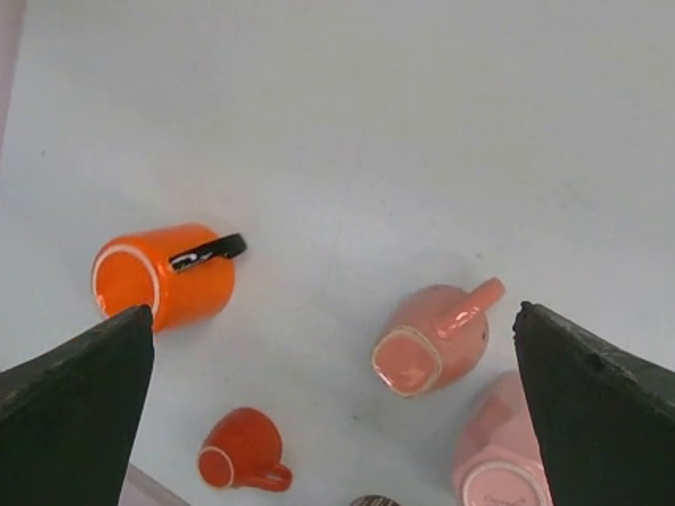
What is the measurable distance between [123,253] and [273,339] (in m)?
0.143

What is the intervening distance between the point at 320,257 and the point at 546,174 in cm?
18.5

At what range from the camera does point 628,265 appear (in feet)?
1.322

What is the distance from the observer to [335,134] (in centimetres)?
48.0

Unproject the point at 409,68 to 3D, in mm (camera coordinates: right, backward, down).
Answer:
(52, -448, -135)

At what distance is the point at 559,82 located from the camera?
1.331 ft

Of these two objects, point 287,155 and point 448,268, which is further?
point 287,155

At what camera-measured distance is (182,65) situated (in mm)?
532

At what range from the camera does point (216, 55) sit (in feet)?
1.694

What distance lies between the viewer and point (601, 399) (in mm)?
99

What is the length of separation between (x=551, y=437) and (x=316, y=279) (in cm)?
38.5

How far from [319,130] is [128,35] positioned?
213 millimetres

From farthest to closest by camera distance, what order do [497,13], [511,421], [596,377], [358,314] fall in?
[358,314] > [497,13] > [511,421] > [596,377]

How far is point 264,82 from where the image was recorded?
0.501m

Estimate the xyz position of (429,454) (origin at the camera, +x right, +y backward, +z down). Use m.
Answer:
(0.072, -0.481, 0.157)

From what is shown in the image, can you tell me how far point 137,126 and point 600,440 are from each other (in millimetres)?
534

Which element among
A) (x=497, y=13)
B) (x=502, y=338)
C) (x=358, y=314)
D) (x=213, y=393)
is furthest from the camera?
(x=213, y=393)

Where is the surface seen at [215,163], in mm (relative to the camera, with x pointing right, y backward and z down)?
(-105, -531, -78)

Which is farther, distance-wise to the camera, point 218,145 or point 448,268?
point 218,145

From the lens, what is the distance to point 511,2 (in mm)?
411

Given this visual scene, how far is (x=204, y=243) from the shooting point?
1.581ft

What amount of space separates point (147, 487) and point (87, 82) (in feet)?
1.368

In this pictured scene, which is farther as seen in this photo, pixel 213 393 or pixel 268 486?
pixel 213 393
